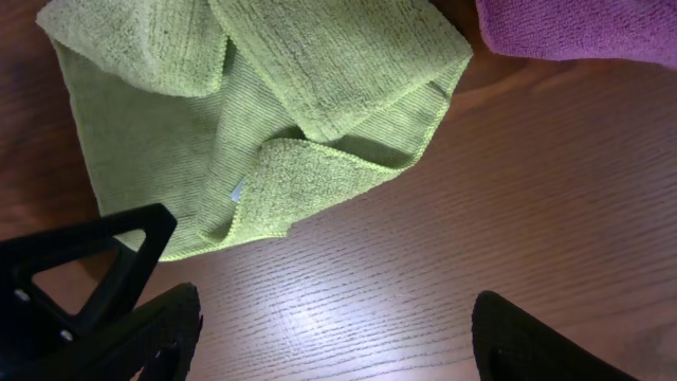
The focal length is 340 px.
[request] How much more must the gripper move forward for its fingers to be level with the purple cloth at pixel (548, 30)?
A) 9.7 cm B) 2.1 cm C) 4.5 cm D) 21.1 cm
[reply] A)
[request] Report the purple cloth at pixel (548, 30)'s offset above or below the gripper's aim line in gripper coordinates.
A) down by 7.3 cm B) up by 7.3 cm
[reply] B)
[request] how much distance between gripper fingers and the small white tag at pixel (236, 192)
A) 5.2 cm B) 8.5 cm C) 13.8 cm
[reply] C)
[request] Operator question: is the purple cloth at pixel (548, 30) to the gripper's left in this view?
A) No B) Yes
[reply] A)
